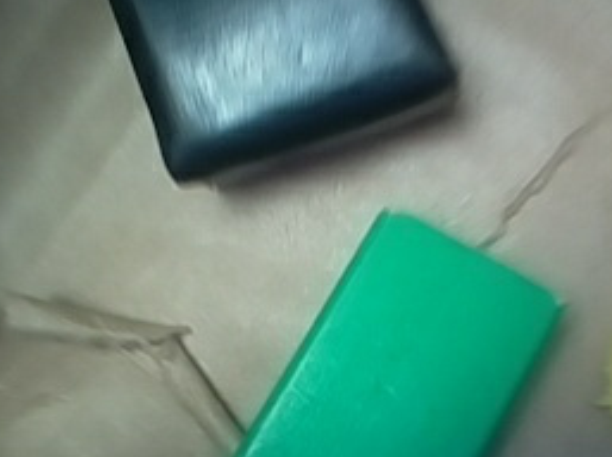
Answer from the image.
the green block at pixel [372, 443] observed depth (metres):
0.107
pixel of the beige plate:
not in frame
